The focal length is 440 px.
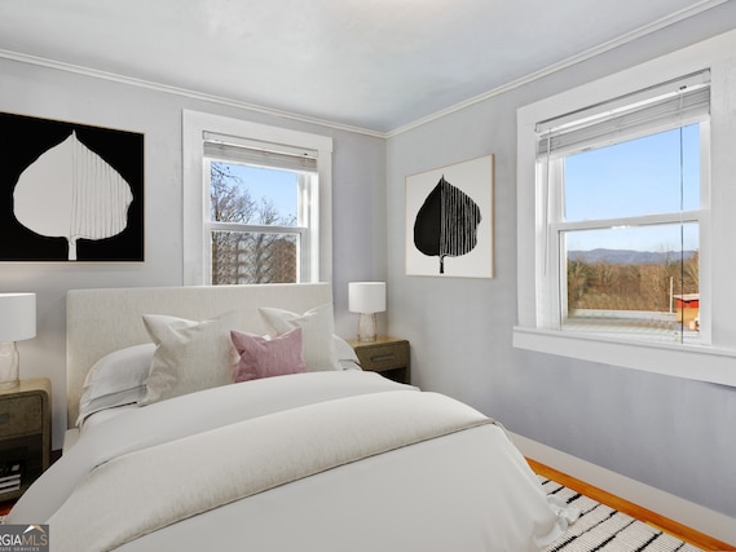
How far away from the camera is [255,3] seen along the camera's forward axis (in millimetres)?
2039

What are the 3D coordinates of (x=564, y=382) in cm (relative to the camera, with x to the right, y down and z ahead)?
(119, 64, 262)

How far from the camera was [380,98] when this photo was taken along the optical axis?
3167mm

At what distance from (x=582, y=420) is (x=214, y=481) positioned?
2.15m

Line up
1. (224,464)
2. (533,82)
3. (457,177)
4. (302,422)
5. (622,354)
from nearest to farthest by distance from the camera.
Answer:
1. (224,464)
2. (302,422)
3. (622,354)
4. (533,82)
5. (457,177)

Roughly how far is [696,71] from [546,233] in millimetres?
1090

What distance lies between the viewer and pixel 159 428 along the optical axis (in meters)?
1.56

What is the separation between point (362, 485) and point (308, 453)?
190mm

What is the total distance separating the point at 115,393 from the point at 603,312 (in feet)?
8.91

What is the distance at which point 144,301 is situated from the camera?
9.26 feet

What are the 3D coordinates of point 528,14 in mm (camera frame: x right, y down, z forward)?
(777, -1263, 2102)

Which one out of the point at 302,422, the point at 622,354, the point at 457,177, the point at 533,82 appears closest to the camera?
the point at 302,422

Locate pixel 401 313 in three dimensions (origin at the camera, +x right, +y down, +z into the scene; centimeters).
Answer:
(30, 33, 387)

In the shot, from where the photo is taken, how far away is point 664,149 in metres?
2.22

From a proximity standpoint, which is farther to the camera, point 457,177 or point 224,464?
point 457,177

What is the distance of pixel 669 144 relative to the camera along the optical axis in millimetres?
2201

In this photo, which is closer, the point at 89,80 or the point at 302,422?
the point at 302,422

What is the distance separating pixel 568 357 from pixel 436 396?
1.12m

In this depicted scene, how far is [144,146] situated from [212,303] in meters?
1.12

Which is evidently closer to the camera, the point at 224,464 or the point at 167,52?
the point at 224,464

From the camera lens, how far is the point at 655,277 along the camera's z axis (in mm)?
2295

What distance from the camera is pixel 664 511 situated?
2.15 m

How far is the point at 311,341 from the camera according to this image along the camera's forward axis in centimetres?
259
